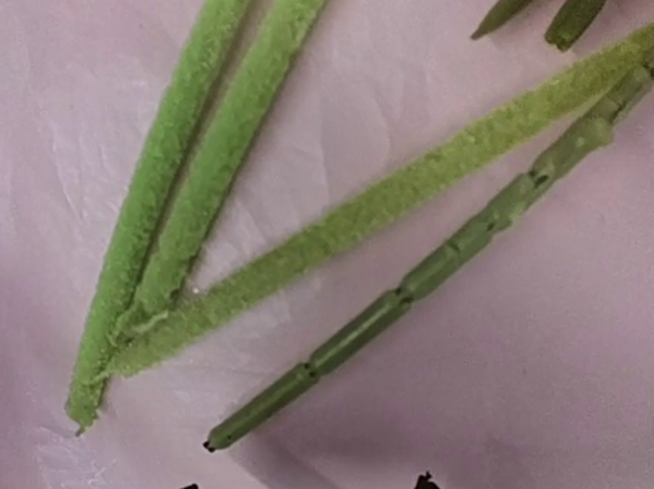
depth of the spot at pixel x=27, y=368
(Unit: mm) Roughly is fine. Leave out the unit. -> 115
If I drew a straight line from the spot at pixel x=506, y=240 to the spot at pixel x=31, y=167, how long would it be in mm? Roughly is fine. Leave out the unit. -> 102
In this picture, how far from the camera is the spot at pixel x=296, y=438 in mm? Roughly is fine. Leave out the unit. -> 107
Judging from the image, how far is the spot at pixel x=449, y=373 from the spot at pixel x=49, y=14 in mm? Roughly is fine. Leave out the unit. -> 115
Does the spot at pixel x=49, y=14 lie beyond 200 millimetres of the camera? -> no
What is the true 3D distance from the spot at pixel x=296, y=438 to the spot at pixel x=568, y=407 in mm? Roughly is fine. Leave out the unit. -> 60
